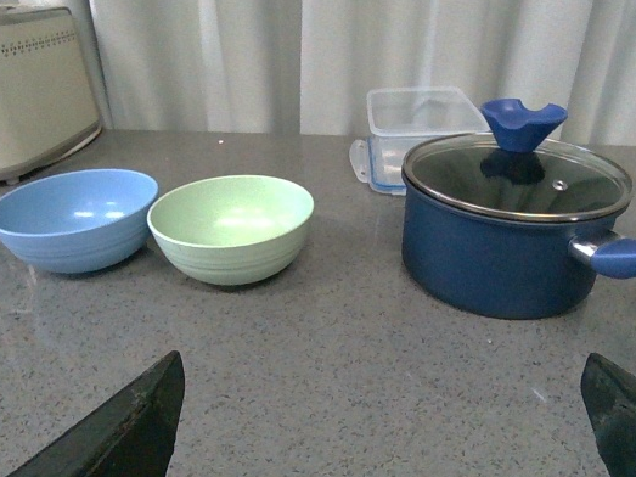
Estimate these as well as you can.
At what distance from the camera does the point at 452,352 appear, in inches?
12.7 inches
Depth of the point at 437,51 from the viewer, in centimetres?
68.6 centimetres
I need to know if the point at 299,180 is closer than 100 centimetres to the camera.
Yes
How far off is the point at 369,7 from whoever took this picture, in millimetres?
684 millimetres
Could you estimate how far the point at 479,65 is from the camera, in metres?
0.692 metres
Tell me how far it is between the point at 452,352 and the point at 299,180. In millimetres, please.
335 millimetres
